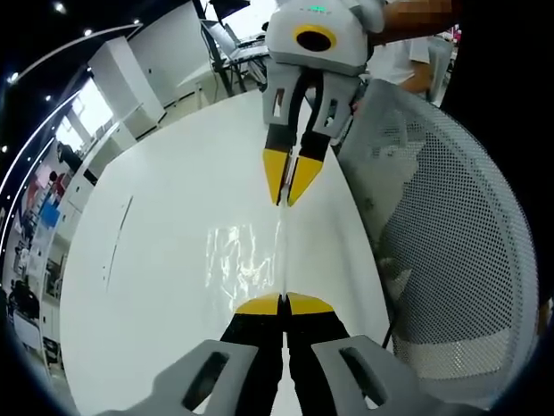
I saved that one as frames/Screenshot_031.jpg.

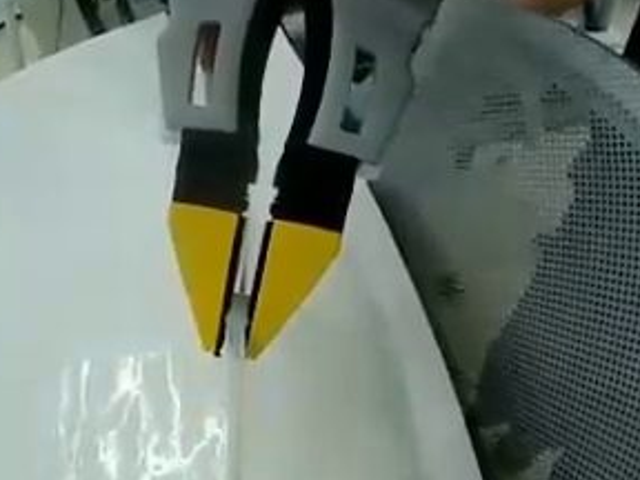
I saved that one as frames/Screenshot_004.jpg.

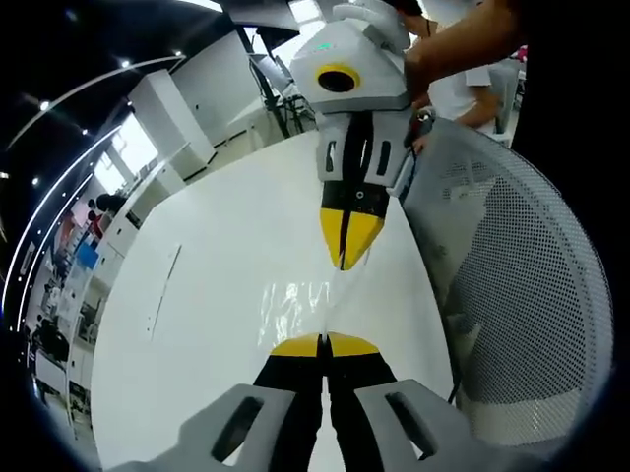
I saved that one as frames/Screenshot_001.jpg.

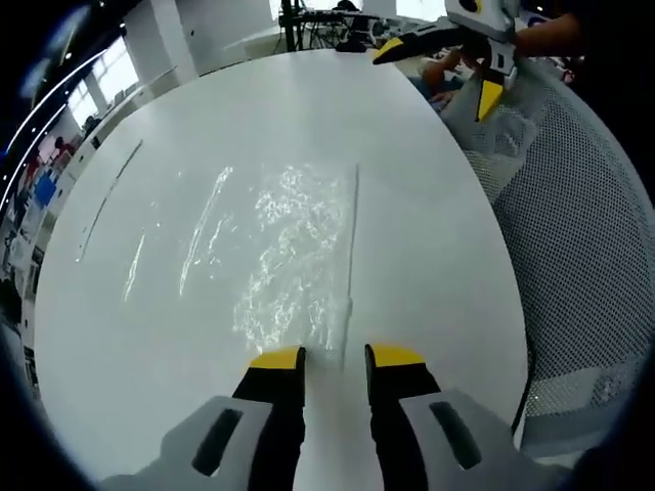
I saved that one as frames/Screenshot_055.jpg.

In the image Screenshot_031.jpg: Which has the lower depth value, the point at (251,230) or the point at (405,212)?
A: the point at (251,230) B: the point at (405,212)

B

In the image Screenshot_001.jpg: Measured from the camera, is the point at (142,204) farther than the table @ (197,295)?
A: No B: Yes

B

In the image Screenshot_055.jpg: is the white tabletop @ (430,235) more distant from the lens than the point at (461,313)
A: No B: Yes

B

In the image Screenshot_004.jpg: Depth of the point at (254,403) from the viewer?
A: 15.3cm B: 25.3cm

B

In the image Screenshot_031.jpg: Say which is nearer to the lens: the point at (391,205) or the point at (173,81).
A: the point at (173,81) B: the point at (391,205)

B

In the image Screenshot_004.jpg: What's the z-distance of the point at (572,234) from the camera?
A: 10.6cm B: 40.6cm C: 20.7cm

C

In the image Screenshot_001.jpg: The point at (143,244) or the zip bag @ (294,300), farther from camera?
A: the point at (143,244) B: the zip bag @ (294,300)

A

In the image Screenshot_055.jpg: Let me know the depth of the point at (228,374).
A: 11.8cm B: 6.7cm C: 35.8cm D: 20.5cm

A

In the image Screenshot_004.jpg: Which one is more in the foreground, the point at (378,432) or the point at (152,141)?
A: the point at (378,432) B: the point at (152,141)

A

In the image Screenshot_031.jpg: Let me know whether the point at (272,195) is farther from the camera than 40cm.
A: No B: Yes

A

